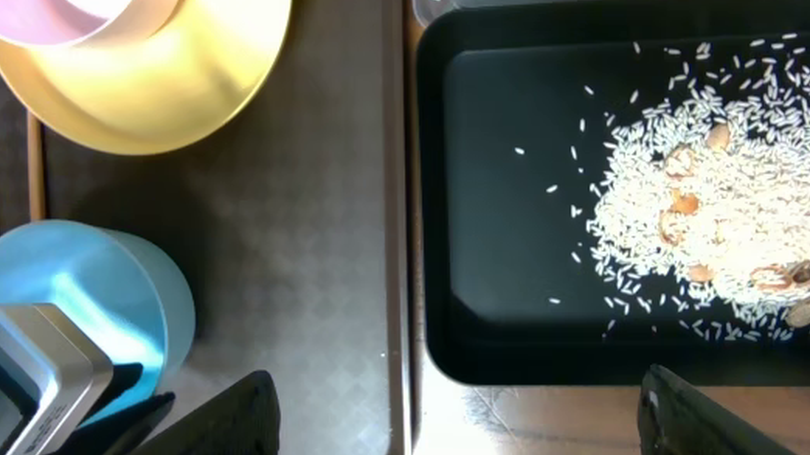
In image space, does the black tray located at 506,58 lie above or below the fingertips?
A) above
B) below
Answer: A
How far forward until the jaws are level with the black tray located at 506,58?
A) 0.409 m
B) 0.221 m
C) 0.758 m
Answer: B
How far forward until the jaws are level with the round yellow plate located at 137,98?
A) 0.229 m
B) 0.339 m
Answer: A
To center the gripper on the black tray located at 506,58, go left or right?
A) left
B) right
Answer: B
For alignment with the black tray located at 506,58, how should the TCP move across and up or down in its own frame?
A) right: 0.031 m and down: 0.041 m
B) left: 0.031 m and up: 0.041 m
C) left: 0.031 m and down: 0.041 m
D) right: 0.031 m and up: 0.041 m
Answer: D
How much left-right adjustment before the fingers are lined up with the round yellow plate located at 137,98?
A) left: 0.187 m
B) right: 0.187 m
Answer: A
